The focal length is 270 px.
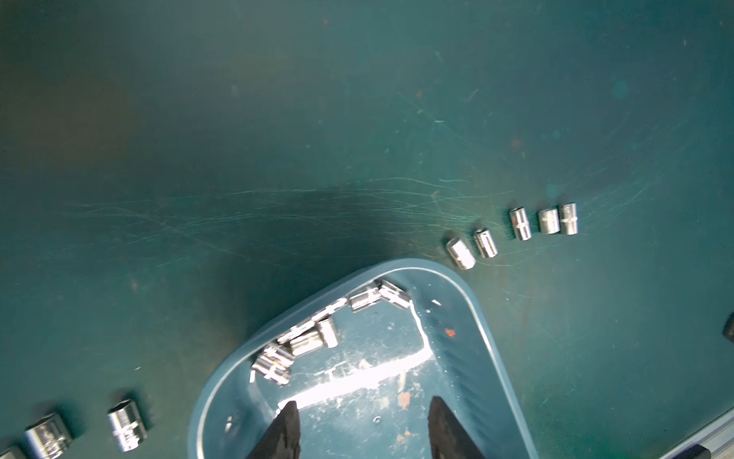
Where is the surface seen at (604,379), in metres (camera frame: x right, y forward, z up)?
(0.251, 0.275, -0.148)

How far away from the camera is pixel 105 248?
15.6 cm

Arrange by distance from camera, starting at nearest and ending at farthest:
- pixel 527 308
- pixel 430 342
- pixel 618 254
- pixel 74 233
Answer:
pixel 74 233 → pixel 430 342 → pixel 527 308 → pixel 618 254

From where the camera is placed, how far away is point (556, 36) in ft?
0.753

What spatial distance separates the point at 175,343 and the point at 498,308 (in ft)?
0.815

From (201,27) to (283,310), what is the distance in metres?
0.173

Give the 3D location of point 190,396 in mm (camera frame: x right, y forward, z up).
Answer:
(-118, 172, -104)

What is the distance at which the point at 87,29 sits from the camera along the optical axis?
0.492 feet

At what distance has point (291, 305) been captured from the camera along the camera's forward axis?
185 mm

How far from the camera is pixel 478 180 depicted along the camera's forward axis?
0.219 meters

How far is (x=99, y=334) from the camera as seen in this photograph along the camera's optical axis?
157mm

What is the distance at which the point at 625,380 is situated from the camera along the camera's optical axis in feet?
0.930

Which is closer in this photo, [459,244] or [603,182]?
[459,244]

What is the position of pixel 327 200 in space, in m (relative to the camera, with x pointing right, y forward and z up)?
(-0.028, 0.188, 0.019)

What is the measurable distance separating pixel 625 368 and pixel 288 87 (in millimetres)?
416

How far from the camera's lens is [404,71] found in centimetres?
19.8

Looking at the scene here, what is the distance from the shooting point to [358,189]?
19.3 cm

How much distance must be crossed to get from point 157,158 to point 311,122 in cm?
9.5

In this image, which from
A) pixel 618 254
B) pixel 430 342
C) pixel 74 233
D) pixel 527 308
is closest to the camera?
pixel 74 233

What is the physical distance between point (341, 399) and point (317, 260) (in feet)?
0.334

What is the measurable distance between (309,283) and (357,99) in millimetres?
126

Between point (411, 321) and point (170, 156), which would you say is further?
point (411, 321)

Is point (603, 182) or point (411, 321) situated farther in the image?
point (603, 182)
